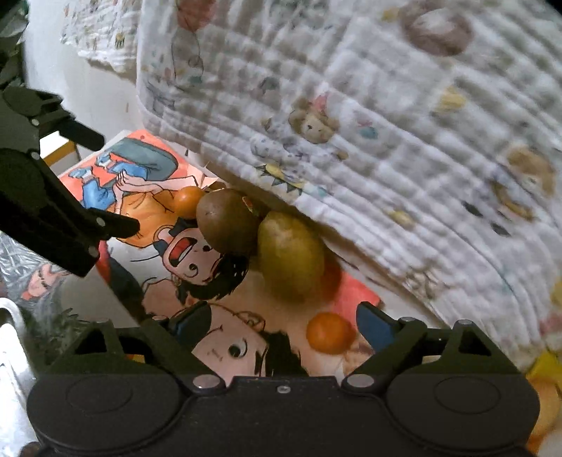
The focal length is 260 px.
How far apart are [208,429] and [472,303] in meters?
0.174

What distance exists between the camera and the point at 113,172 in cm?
25.5

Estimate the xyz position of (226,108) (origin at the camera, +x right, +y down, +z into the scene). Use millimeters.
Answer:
(-37, -87, 152)

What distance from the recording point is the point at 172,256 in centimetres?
22.3

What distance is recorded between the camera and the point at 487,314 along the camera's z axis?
0.440ft

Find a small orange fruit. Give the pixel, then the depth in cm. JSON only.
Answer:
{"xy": [330, 332], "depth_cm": 19.2}

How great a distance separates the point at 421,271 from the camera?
157mm

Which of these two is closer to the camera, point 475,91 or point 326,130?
point 475,91

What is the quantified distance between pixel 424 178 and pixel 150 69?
18.8 centimetres

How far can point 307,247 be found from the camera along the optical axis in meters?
0.197

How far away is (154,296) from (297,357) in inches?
5.01

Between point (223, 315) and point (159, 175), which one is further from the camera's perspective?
point (159, 175)

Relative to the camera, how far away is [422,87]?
0.098m

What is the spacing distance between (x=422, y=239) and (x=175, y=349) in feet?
0.476

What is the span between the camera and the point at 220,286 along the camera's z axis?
0.719 ft

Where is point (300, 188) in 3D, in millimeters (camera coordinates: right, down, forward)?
(11, -36, 175)

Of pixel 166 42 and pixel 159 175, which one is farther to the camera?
pixel 159 175

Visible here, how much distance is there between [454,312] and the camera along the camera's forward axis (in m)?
0.153
